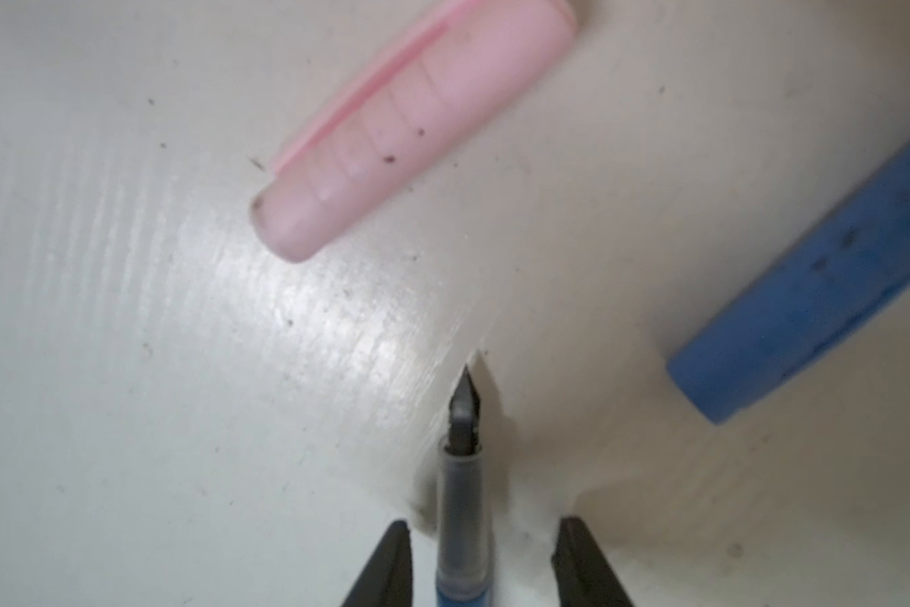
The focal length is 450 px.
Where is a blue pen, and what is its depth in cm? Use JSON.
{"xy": [462, 494], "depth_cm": 9.4}
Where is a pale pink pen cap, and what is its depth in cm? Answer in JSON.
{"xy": [475, 52], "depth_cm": 6.5}
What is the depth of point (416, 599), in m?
0.11
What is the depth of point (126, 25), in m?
0.08
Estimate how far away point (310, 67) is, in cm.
7.6
